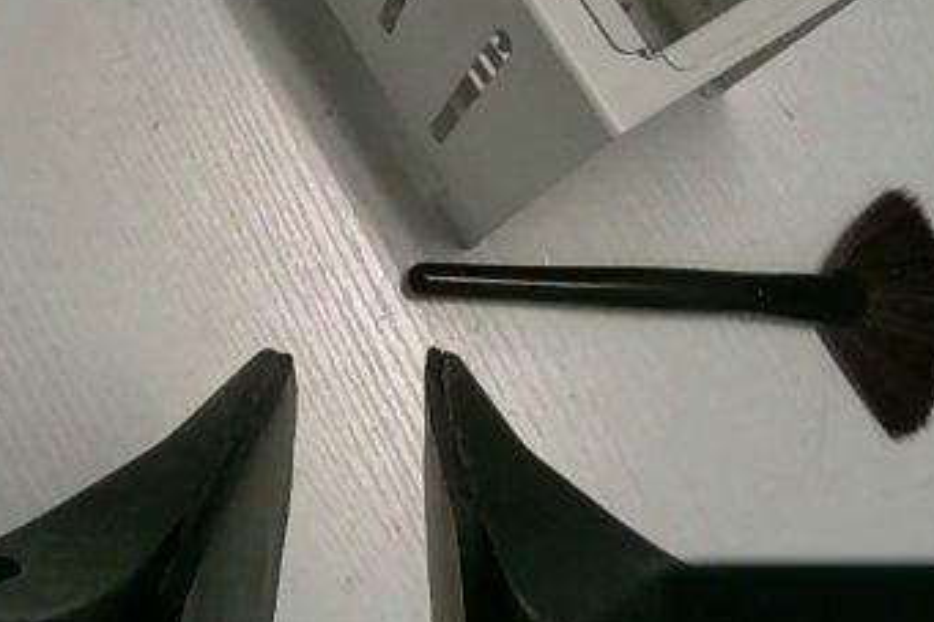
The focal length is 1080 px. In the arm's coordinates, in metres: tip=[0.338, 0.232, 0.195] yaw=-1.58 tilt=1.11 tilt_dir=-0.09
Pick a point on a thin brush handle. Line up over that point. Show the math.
Thin brush handle: pixel (831, 300)
Going straight down, the gripper lands at: (281, 440)
Gap right in the image ≈ 0.176 m
Gap up in the image ≈ 0.048 m
Image right, in the arm's axes = (cos(yaw), sin(yaw)) = (cos(-1.58), sin(-1.58)) = (-0.009, -1.000)
Image up, in the arm's axes = (-sin(yaw), cos(yaw)) = (1.000, -0.009)
Move = gap right × image right + gap up × image up = 0.176 × (-0.009, -1.000) + 0.048 × (1.000, -0.009) = (0.046, -0.176) m
Target = tip + move = (0.338, 0.232) + (0.046, -0.176) = (0.384, 0.056) m
Length of the move = √(0.046² + (-0.176)²) = 0.182 m
Lined up before the move (within 0.02 m)? 0.182 ≥ 0.02, so no
